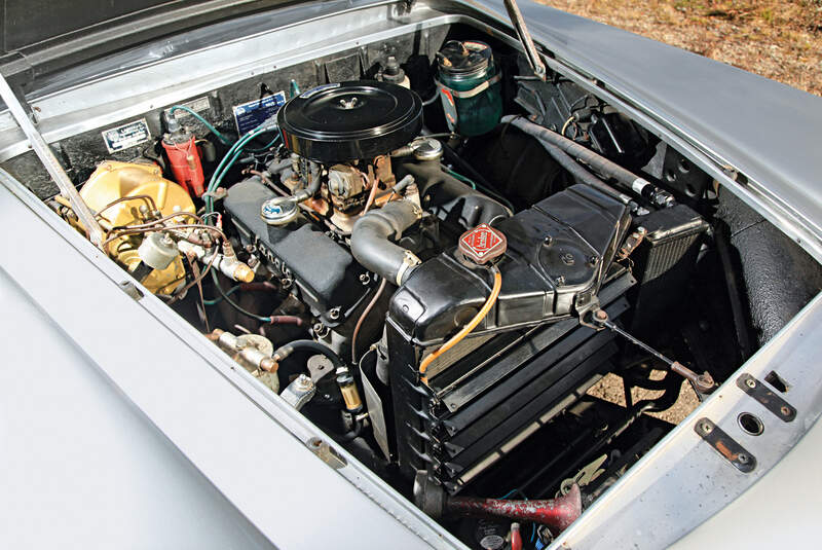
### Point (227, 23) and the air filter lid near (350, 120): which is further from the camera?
Point (227, 23)

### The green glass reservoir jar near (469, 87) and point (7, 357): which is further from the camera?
The green glass reservoir jar near (469, 87)

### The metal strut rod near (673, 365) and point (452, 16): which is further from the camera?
Point (452, 16)

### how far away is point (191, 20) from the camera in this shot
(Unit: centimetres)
213.8 centimetres

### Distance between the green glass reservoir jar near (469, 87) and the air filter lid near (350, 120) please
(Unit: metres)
0.552 metres

